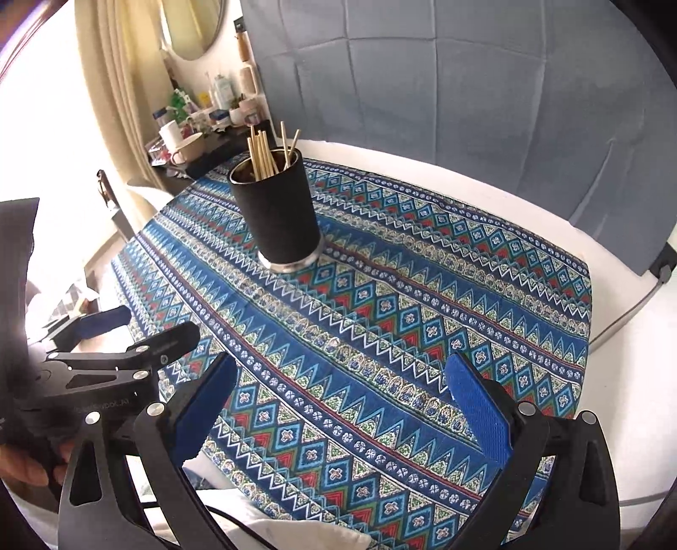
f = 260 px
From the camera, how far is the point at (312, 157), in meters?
Estimated at 0.767 meters.
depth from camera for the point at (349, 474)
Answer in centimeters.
It's 22.8 centimeters away.
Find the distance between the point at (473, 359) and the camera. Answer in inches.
11.3 inches from the camera.
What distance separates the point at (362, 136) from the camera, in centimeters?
61.2 centimeters from the camera.
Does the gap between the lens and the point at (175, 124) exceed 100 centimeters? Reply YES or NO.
NO
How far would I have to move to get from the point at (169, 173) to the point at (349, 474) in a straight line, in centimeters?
Looks like 124.1 centimeters.
